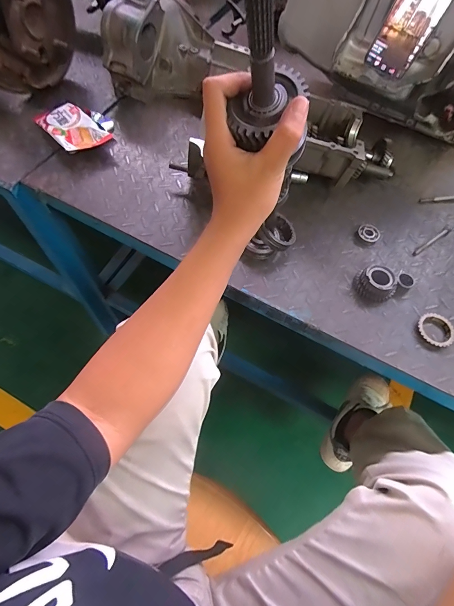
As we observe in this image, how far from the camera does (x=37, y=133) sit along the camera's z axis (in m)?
0.65

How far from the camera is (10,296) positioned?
1.21 meters

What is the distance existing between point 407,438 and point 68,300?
1.17 metres

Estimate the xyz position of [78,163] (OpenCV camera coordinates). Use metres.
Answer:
(-0.278, -0.260, 0.606)

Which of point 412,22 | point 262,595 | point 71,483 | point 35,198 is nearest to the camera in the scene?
point 71,483

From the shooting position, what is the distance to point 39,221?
2.095 ft

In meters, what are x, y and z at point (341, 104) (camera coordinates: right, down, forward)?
(0.212, -0.366, 0.597)

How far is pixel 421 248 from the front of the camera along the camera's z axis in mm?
587

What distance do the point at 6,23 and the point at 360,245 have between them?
71.5cm

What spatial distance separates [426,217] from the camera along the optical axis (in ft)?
2.05

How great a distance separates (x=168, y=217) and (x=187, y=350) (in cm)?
31.5

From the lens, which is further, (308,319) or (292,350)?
(292,350)

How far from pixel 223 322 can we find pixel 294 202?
428 mm

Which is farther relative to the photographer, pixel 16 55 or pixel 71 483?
pixel 16 55

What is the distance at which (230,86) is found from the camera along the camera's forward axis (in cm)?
28.1

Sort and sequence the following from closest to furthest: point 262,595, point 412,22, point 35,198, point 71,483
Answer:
point 71,483
point 262,595
point 412,22
point 35,198

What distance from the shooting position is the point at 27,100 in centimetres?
69.0

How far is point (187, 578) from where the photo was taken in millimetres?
420

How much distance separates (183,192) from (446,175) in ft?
1.82

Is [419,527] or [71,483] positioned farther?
[419,527]

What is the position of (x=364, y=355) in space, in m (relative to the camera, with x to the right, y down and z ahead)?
(0.212, 0.081, 0.500)

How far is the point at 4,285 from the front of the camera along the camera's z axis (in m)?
1.22

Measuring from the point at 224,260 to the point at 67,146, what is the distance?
0.47 metres
